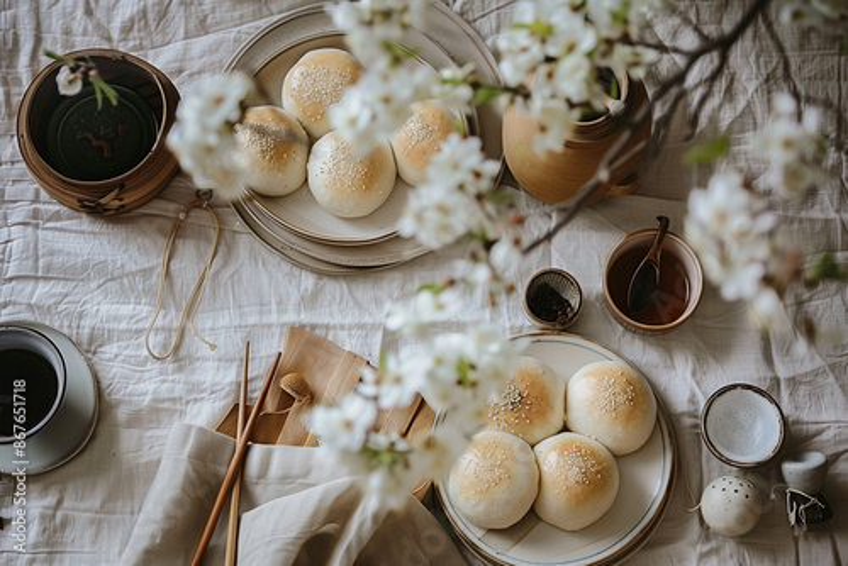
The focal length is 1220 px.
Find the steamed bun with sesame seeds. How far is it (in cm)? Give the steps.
Position in the image: (494, 480)
Endpoints: (479, 526), (509, 434)
Span in pixels = √((509 − 479)² + (526 − 434)²) = 97 px
Real span ≈ 7.5 cm
Distance = focal length × real span / span in pixels = 1220 × 7.5 / 97 = 94.3 cm
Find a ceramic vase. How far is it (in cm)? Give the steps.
Position in the image: (580, 149)
Endpoints: (513, 172), (650, 127)
Span in pixels = √((650 − 513)² + (172 − 127)²) = 144 px
Real span ≈ 11.5 cm
Distance = focal length × real span / span in pixels = 1220 × 11.5 / 144 = 97.4 cm
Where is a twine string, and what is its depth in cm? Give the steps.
Position in the image: (195, 288)
Endpoints: (167, 358), (202, 195)
Span in pixels = √((202 − 167)² + (358 − 195)²) = 167 px
Real span ≈ 14.3 cm
Distance = focal length × real span / span in pixels = 1220 × 14.3 / 167 = 104.5 cm
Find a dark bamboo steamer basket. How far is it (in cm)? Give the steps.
Position in the image: (122, 182)
Endpoints: (61, 204), (145, 61)
Span in pixels = √((145 − 61)² + (204 − 61)²) = 166 px
Real span ≈ 13.7 cm
Distance = focal length × real span / span in pixels = 1220 × 13.7 / 166 = 100.7 cm
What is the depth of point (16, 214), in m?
1.058
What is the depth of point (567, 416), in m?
0.998
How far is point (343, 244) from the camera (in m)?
1.022
